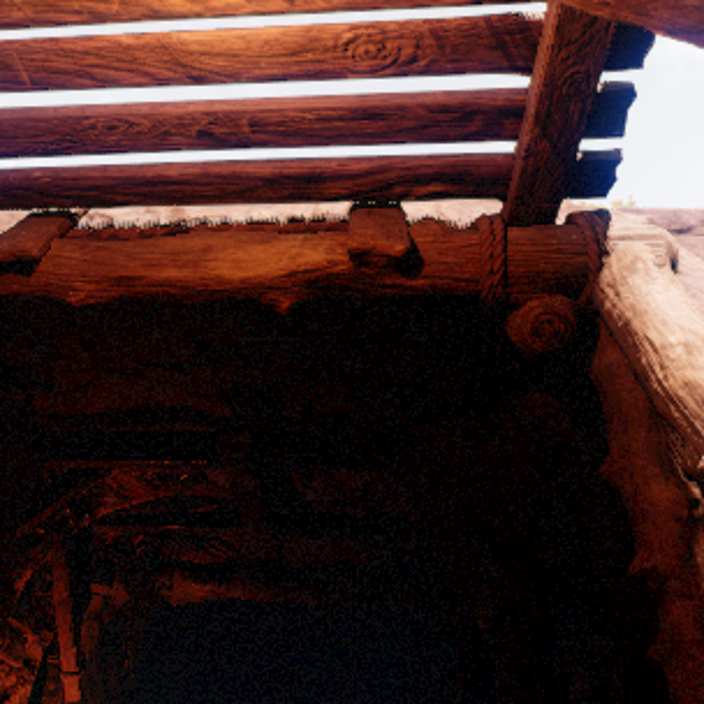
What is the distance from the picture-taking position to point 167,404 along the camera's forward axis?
20.7 ft

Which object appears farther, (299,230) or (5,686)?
(5,686)

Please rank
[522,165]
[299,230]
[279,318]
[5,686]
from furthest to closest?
[5,686] > [279,318] > [299,230] > [522,165]

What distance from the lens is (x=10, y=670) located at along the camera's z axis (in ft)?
24.1

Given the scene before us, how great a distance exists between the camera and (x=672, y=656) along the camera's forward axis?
361 centimetres

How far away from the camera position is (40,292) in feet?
13.8

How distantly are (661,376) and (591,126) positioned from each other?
1370 millimetres

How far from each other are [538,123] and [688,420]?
1536 mm

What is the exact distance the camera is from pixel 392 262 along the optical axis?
4.16m

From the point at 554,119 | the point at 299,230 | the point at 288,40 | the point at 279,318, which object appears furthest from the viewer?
the point at 279,318

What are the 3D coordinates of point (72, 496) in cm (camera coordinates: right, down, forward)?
(-258, 129, 687)

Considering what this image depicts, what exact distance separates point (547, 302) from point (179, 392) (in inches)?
125

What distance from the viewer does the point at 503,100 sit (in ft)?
12.4

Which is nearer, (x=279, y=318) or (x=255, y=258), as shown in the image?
(x=255, y=258)

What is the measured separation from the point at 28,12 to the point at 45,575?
6.26 metres

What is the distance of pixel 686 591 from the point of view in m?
3.67

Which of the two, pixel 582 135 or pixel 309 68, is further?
pixel 582 135

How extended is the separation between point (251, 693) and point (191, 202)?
13.2 meters

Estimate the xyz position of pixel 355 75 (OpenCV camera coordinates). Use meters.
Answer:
(0.02, -1.40, 3.59)

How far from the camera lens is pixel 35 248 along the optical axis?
4.02 metres

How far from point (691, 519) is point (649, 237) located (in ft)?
4.76

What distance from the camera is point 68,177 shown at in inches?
162

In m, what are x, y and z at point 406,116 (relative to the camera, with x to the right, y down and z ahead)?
(0.29, -1.25, 3.83)
